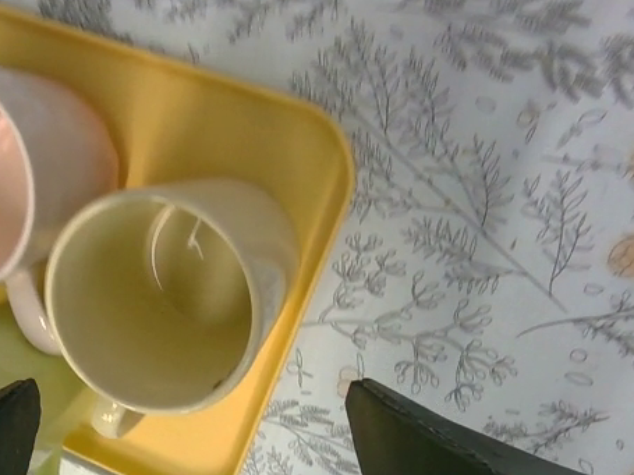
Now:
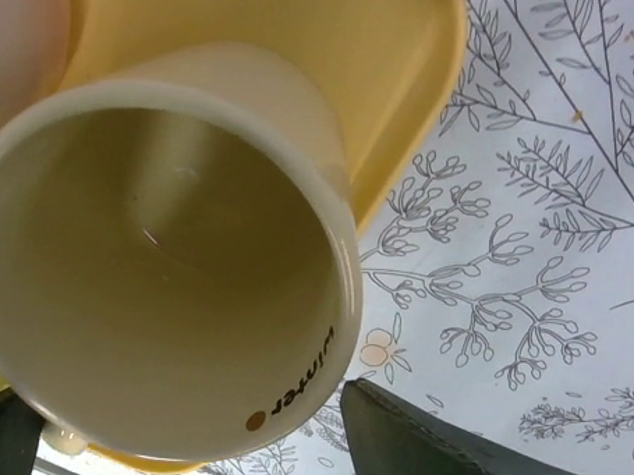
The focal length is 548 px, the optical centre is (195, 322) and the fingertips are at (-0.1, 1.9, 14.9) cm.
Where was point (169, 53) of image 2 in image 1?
[177, 186]
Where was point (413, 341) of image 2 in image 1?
[375, 375]
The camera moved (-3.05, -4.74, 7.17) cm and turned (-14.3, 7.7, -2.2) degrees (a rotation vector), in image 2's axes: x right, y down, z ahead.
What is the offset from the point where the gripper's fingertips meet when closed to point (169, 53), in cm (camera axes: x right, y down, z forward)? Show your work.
Same point in image 1: (177, 186)
Lens distortion: small
With the camera's turn undone = (177, 186) rotated by (14.3, -7.7, 2.2) degrees = (105, 22)
Disparity in x = 105 - 169 = -64 px
Pixels from centre = 105 - 195 = -90 px
Depth = (focal length * move right - pixels from centre * move ahead) / disparity = (548 * (-3.05) - (-90) * 7.17) / (-64) = (-1671.4 - (-645.3)) / (-64) = -1026.1 / (-64) = 16.0 cm
Right of the camera = (x - centre x) * depth / focal length = (169 - 195) * 16.0 / 548 = -0.8 cm
Down from the camera = (y - centre y) * depth / focal length = (53 - 322) * 16.0 / 548 = -7.9 cm
From the fingertips = (right, down, depth) - fingertips = (-0.8, -7.9, 16.0) - (-0.1, 1.9, 14.9) = (-0.7, -9.8, 1.1) cm
Between the fingers? no
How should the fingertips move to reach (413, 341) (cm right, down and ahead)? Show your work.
Same point in image 1: (375, 375)
Lens distortion: small
With the camera's turn undone = (375, 375) rotated by (14.3, -7.7, 2.2) degrees = (297, 243)
Disparity in x = 297 - 413 = -116 px
Pixels from centre = 297 - 195 = 102 px
Depth = (focal length * move right - pixels from centre * move ahead) / disparity = (548 * (-3.05) - 102 * 7.17) / (-116) = (-1671.4 - 731.34) / (-116) = -2402.74 / (-116) = 20.7 cm
Right of the camera = (x - centre x) * depth / focal length = (413 - 195) * 20.7 / 548 = 8.2 cm
Down from the camera = (y - centre y) * depth / focal length = (341 - 322) * 20.7 / 548 = 0.7 cm
From the fingertips = (right, down, depth) - fingertips = (8.2, 0.7, 20.7) - (-0.1, 1.9, 14.9) = (8.3, -1.2, 5.8) cm
Between the fingers? no
